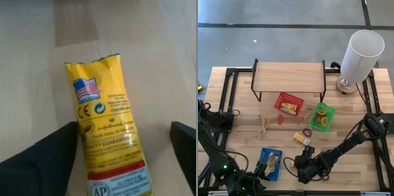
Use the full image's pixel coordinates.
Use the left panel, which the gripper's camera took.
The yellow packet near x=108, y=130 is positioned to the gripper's left.
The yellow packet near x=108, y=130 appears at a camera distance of 9 cm.
